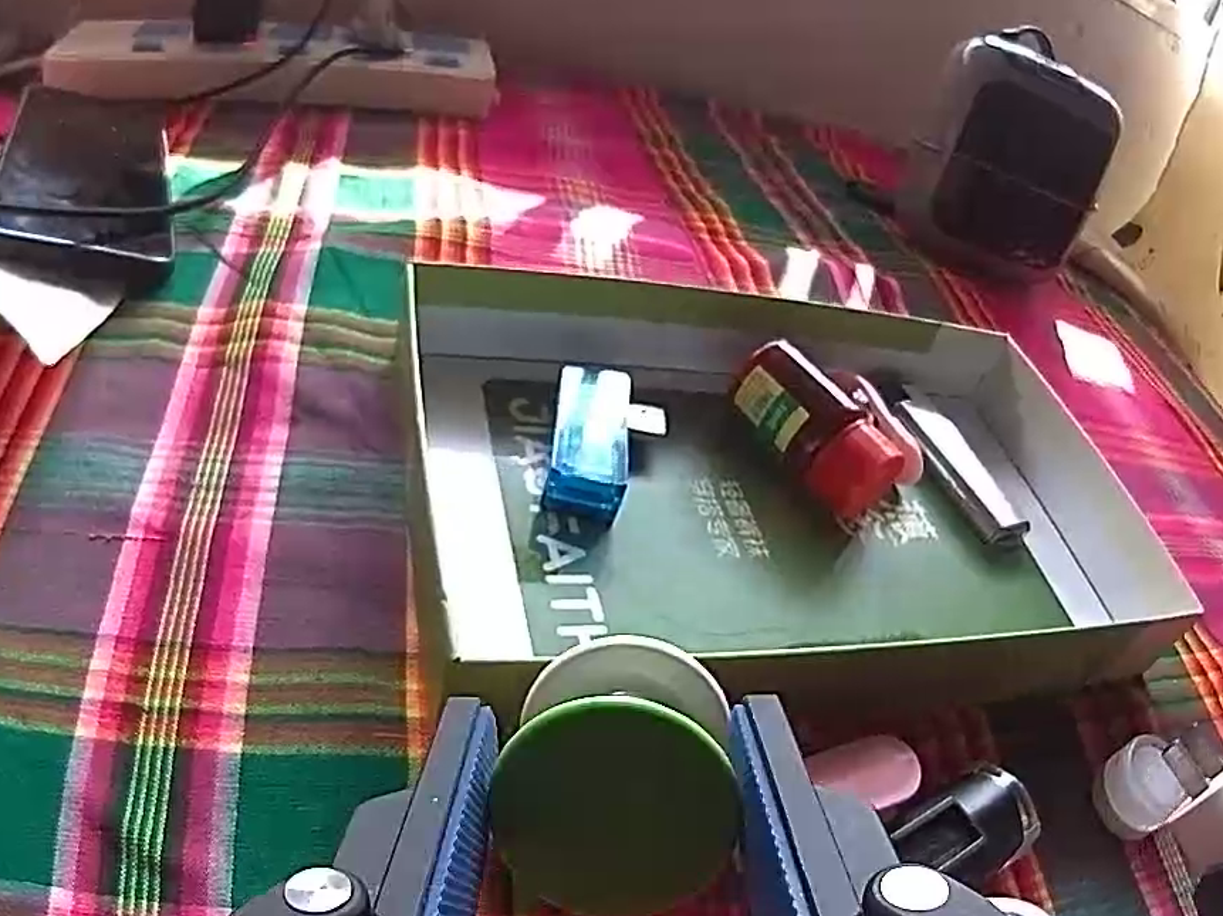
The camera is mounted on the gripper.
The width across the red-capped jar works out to 0.031 m.
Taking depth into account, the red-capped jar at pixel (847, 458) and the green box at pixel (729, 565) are 0.051 m apart.
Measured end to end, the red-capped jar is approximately 0.062 m.
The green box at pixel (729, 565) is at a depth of 0.249 m.
